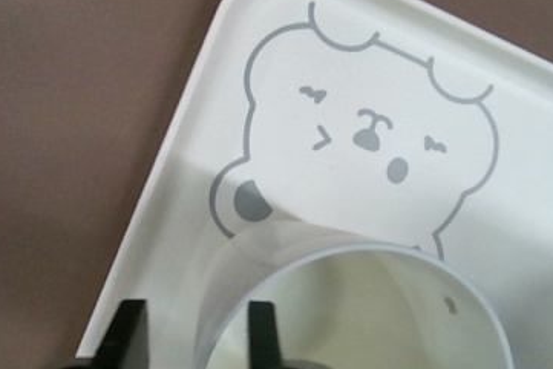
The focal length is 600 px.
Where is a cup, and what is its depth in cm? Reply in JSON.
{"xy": [373, 310], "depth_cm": 20.0}
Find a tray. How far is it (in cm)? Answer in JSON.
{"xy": [345, 106], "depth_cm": 21.3}
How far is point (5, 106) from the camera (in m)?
0.200
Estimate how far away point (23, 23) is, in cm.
20.1
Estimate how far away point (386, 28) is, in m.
0.214
